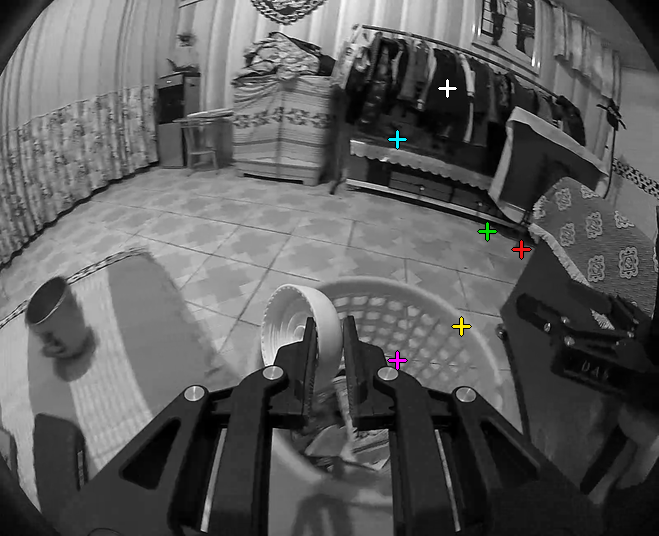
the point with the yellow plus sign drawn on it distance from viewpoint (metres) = 0.27
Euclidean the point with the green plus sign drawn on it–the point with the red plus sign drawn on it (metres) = 0.34
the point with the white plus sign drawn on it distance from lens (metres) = 1.27
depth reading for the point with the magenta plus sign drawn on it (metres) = 0.35
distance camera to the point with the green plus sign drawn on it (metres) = 1.75
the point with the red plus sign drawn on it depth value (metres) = 1.62
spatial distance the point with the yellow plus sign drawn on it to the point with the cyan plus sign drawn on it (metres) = 2.05
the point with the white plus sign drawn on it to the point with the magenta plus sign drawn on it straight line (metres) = 1.73
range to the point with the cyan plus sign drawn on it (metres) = 1.93
